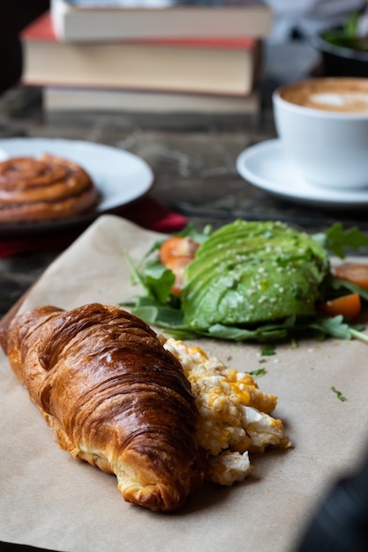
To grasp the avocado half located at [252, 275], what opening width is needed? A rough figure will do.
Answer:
Probably around 0.06 metres.
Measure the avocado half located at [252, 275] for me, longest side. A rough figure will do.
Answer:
About 0.09 metres.
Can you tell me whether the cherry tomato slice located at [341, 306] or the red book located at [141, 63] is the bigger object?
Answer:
my pick is the red book
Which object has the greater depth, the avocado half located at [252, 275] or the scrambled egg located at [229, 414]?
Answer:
Probably the avocado half.
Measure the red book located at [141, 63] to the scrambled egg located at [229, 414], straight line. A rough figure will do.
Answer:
Estimated: 0.65 metres.
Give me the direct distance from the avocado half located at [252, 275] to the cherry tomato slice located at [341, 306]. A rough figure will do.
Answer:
Somewhere around 0.06 metres.
